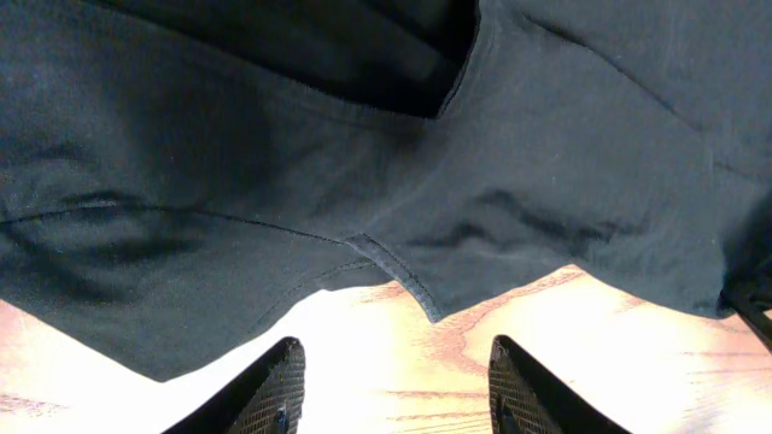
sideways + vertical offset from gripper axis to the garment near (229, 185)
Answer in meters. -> Move 0.06 m to the left and 0.02 m up.
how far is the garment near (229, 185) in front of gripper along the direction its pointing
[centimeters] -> About 6 cm, forward only.
